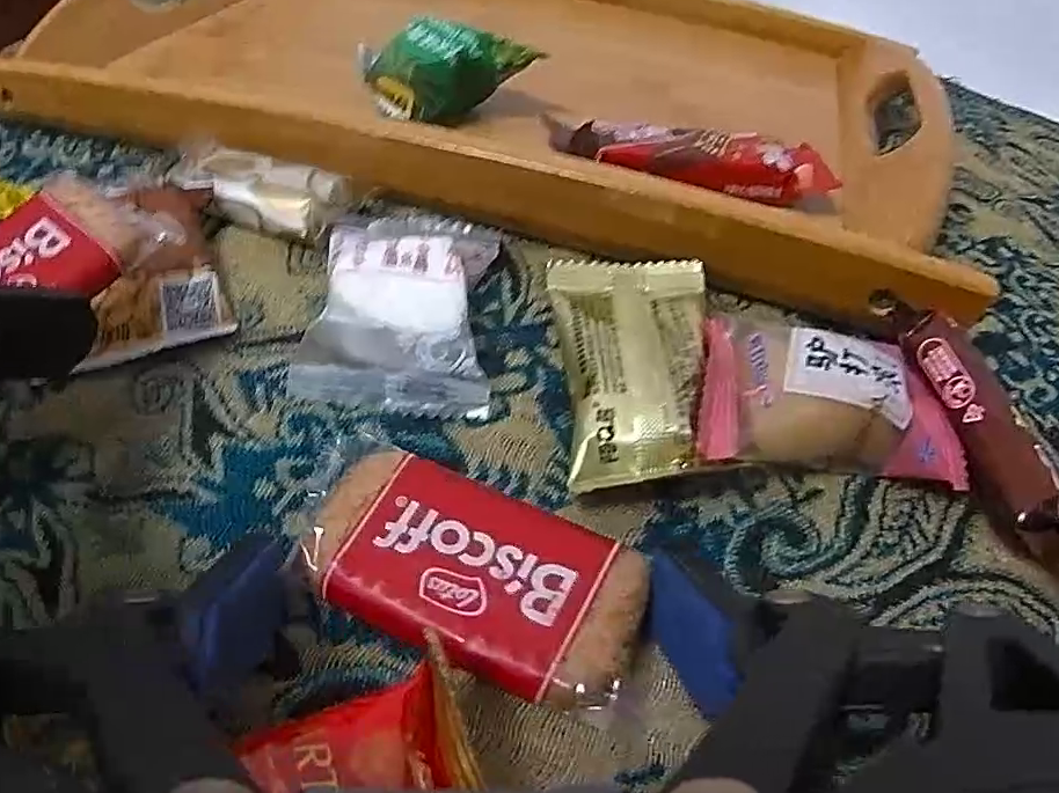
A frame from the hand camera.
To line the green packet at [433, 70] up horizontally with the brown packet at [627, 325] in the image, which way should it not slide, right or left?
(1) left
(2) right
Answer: 1
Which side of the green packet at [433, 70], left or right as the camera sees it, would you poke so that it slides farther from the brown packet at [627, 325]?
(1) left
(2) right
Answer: 2
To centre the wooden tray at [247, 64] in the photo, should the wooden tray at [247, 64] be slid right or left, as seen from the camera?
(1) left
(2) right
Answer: 2
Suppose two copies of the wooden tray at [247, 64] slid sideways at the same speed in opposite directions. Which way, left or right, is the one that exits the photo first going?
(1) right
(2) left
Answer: 2
